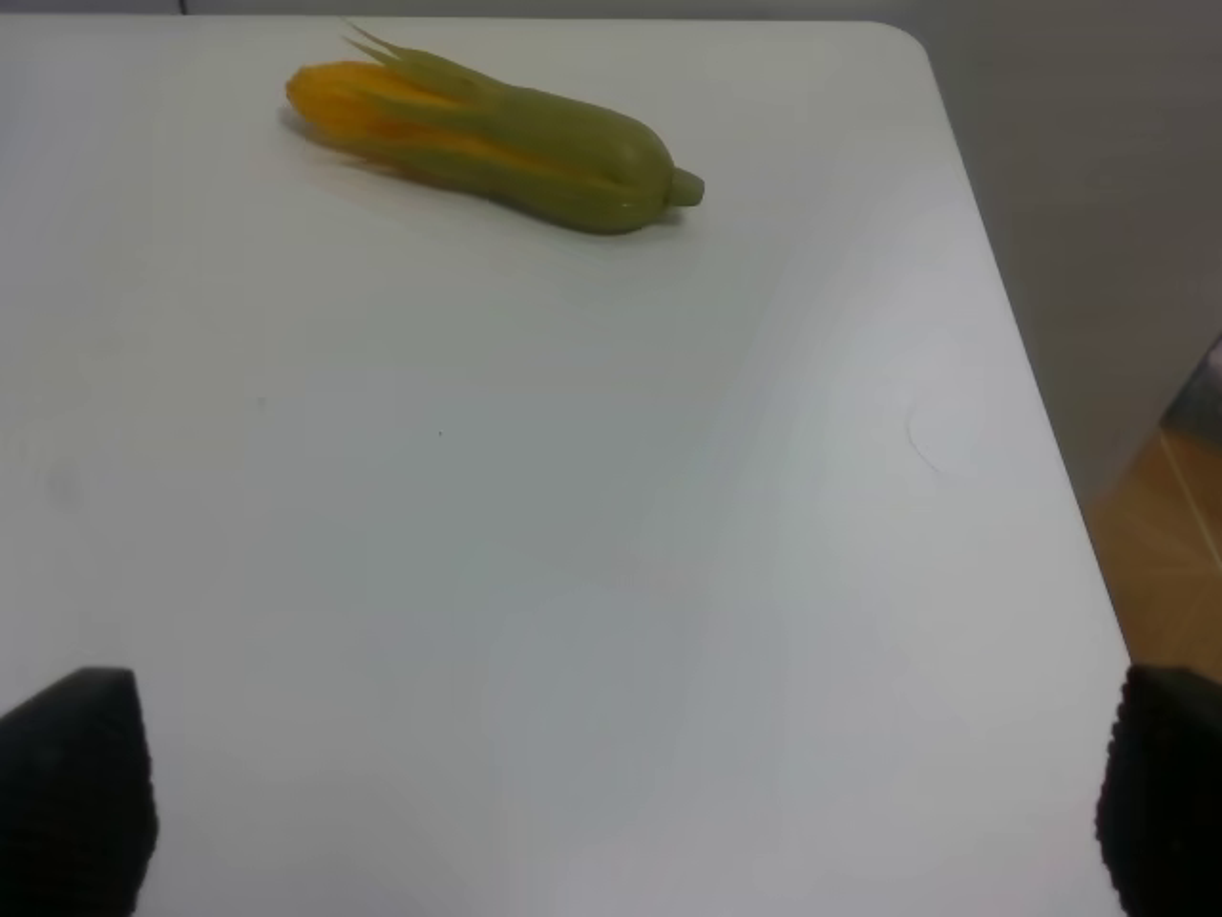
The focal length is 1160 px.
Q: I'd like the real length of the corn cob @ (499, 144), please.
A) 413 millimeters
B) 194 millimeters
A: B)
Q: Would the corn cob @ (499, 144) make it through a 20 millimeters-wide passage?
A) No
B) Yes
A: A)
